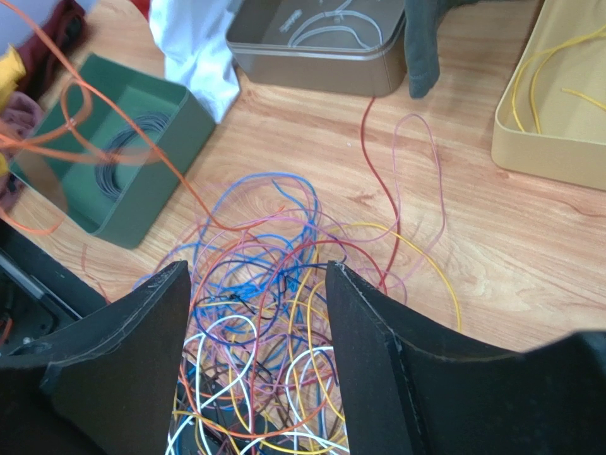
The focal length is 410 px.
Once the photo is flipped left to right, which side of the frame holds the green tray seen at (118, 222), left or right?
Right.
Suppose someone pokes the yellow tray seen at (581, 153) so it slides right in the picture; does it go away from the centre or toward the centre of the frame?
Away from the centre.
